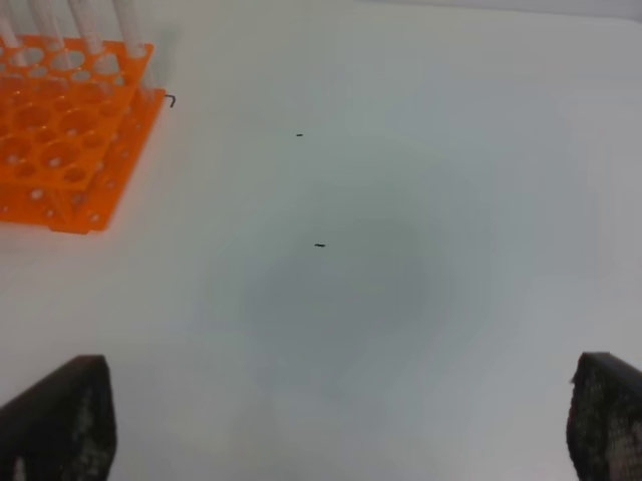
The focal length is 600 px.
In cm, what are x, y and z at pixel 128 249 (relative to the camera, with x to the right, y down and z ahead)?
(-14.7, 0.3, 47.0)

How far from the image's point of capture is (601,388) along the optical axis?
0.109 meters

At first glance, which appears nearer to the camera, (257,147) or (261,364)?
(261,364)

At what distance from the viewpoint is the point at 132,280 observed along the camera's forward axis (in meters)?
0.451

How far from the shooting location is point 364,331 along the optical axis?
41.8cm

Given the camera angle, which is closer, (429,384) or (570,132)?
(429,384)

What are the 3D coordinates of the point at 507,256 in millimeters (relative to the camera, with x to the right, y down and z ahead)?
(142, 9, 457)

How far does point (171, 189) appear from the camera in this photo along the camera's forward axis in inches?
20.03

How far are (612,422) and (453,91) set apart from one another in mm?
515

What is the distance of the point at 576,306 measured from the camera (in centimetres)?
42.8

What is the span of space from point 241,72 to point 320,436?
384 millimetres

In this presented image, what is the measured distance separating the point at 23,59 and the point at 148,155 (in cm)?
12.1

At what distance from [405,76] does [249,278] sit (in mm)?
279

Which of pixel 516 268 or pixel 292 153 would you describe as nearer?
pixel 516 268

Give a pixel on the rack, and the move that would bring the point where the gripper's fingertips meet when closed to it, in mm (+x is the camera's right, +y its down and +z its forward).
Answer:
[63,139], offset (-195, -109, 337)

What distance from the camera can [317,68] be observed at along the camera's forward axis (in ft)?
2.006

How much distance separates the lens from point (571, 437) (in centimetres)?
12.1

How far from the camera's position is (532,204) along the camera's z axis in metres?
0.489
